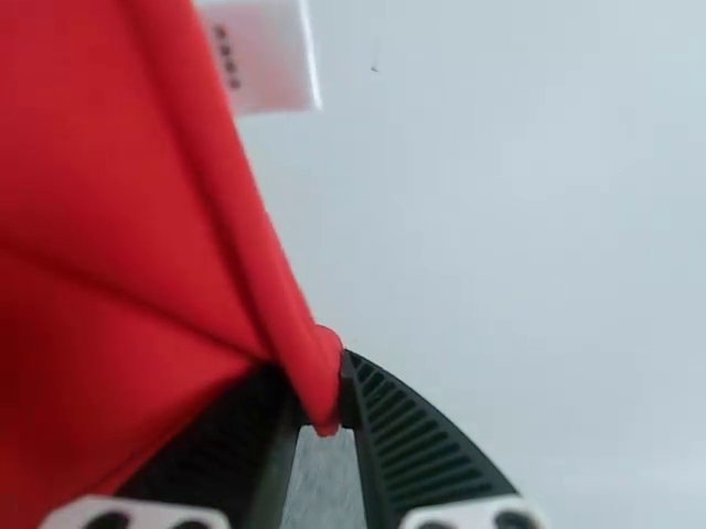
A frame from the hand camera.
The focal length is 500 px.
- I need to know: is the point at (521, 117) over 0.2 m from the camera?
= yes
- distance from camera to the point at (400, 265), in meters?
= 0.37
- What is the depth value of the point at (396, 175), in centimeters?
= 34
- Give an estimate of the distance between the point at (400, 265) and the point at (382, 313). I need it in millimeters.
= 48
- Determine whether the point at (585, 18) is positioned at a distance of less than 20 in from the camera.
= yes
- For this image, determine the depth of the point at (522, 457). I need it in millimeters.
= 485
